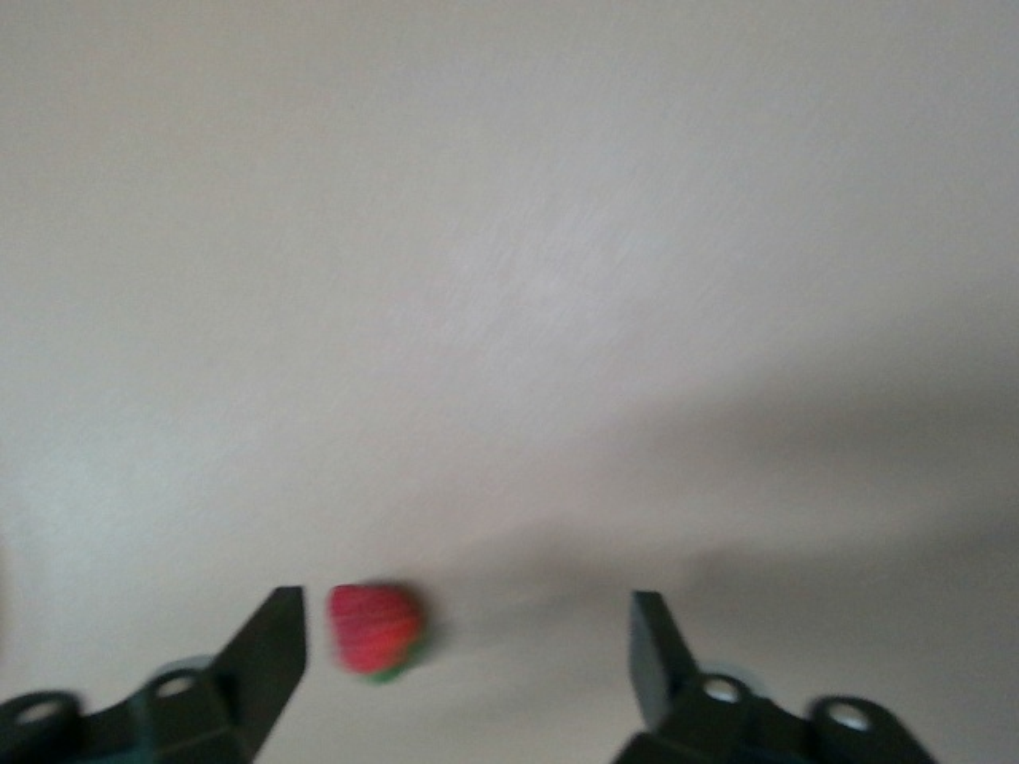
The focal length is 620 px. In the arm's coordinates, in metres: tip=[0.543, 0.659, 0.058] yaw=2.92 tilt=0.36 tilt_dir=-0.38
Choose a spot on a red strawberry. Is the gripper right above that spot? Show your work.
Red strawberry: pixel (376, 619)
Where the gripper would land: (539, 542)
Gap right in the picture ≈ -0.057 m
Gap up in the picture ≈ -0.029 m
Picture right, in the arm's axes = (cos(yaw), sin(yaw)) = (cos(2.92), sin(2.92)) = (-0.976, 0.220)
Picture up, in the arm's axes = (-sin(yaw), cos(yaw)) = (-0.220, -0.976)
Move = gap right × picture right + gap up × picture up = -0.057 × (-0.976, 0.220) + (-0.029) × (-0.220, -0.976) = (0.062, 0.016) m
New position = tip + move = (0.543, 0.659) + (0.062, 0.016) = (0.605, 0.675) m
Length of the move = √(0.062² + 0.016²) = 0.064 m
Lined up (within 0.02 m)? 0.064 ≥ 0.02, so no
